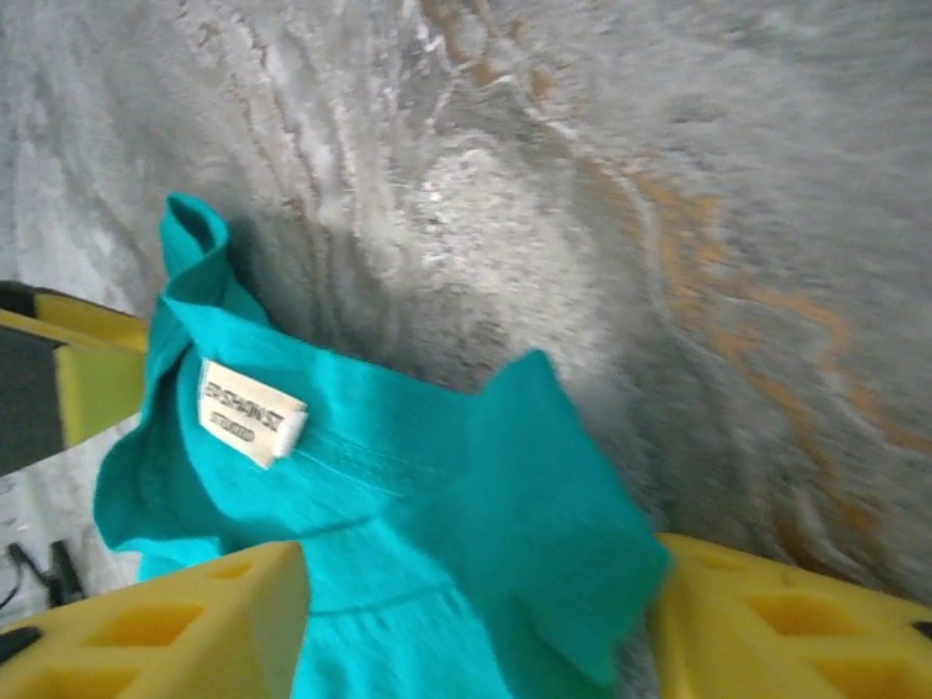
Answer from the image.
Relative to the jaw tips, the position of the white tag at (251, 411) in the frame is higher.
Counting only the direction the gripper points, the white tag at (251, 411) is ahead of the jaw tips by 4.2 cm.
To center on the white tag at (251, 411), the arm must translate left.
